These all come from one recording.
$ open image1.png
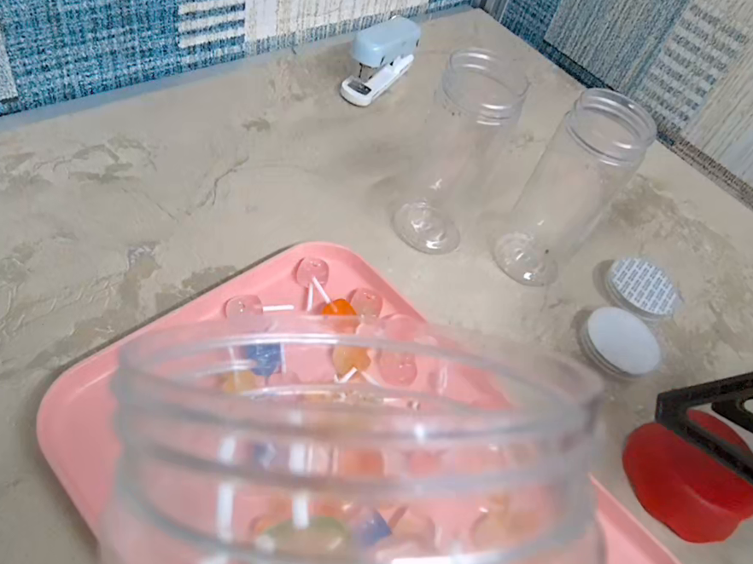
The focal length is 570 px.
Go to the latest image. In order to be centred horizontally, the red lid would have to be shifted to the left.
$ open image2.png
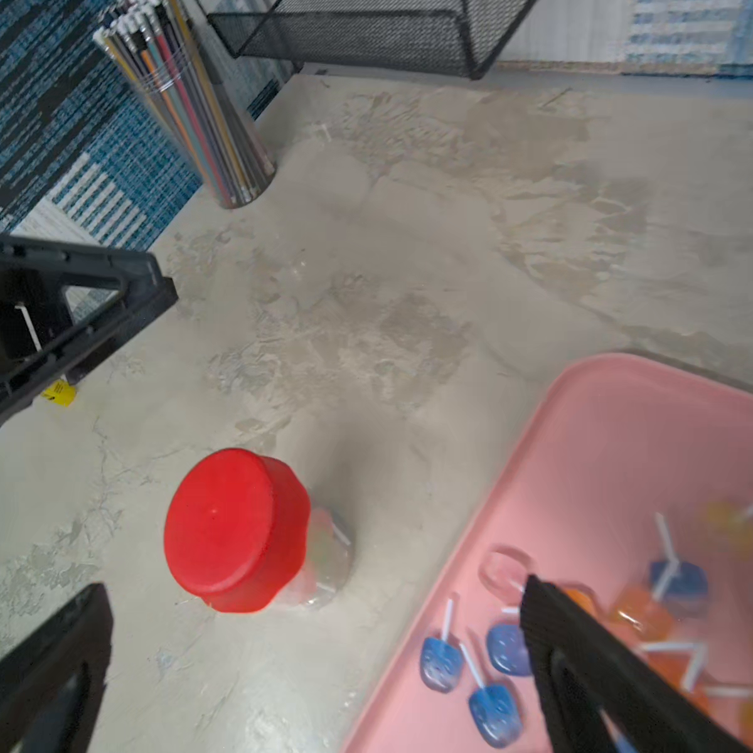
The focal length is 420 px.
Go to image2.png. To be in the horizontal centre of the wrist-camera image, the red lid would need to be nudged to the right.
